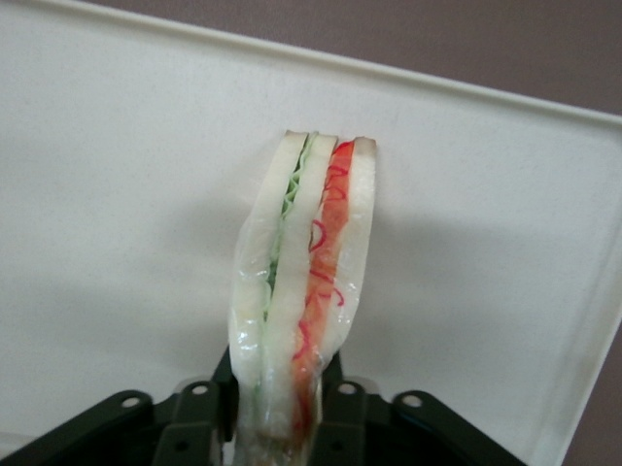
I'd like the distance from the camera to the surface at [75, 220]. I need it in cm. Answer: 20.1
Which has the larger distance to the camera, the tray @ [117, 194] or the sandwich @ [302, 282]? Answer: tray
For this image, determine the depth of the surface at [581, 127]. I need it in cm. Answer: 19.4
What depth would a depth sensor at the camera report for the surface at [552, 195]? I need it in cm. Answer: 20.2
